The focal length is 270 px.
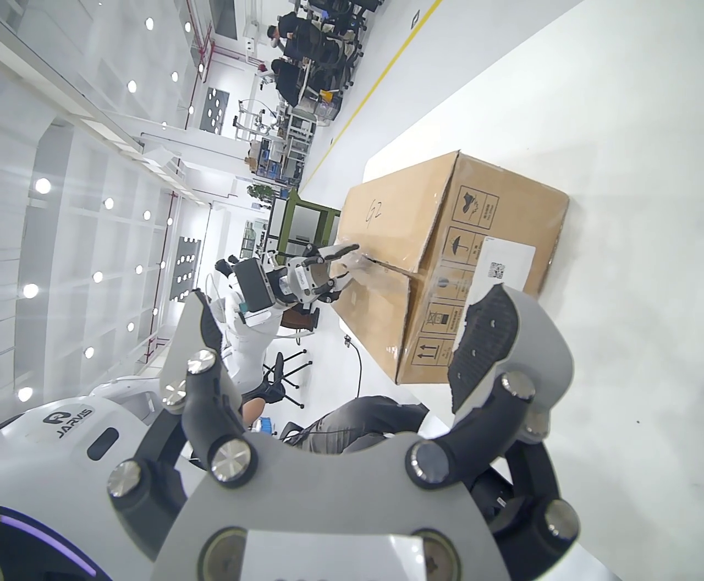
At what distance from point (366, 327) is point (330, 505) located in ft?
1.04

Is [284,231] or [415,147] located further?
[284,231]

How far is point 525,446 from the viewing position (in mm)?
72

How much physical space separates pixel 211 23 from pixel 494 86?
7.79 meters

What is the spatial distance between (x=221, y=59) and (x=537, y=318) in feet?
26.25

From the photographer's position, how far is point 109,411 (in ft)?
1.36

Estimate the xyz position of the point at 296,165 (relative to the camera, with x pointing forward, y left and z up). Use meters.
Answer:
(5.577, 1.108, 2.407)

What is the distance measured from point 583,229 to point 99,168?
6495 millimetres

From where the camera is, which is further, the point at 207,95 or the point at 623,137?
the point at 207,95

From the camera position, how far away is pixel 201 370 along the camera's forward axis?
78mm

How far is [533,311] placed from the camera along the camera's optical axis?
78 mm

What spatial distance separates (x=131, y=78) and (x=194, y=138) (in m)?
1.39

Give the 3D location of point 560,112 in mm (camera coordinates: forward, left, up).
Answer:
(304, -265, 207)

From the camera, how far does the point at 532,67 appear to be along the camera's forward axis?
0.35m

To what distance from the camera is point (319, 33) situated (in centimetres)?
351.0

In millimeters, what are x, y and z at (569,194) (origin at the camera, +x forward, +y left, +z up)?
(286, -254, 96)

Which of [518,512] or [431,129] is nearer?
[518,512]

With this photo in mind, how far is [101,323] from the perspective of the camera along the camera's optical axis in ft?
15.51

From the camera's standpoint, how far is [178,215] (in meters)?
6.23

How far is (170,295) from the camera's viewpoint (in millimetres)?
6251

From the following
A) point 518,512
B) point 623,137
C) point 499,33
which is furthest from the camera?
point 499,33

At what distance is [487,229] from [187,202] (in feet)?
24.71

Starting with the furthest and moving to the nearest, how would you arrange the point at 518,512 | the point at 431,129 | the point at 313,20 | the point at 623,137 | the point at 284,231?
the point at 313,20
the point at 284,231
the point at 431,129
the point at 623,137
the point at 518,512
